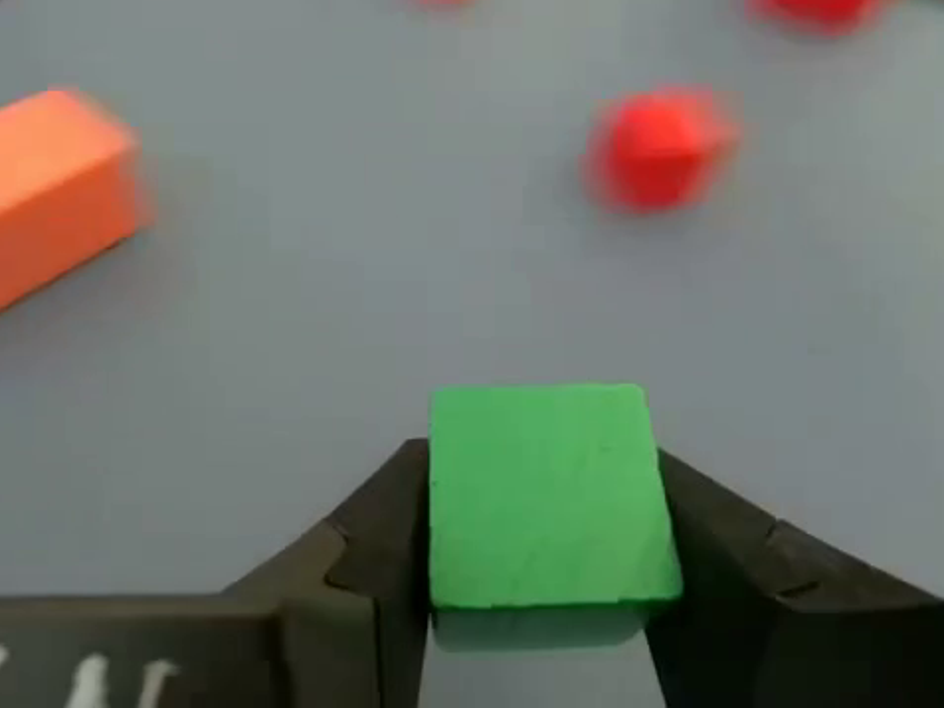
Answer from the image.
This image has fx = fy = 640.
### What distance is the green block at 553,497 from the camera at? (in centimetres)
8.3 cm

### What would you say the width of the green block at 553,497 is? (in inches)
1.2 in

